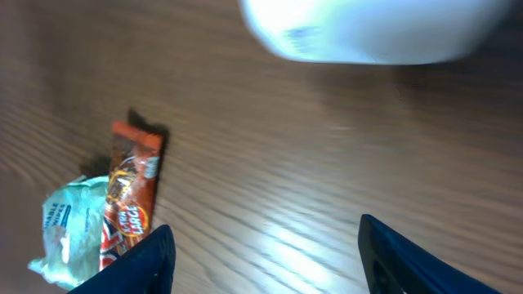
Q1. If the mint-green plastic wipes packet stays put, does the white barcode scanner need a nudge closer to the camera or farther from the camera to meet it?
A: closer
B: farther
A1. B

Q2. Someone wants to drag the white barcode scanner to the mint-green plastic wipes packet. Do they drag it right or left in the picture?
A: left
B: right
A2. A

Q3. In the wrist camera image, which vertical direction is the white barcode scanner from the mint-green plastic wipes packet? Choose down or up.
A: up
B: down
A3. A

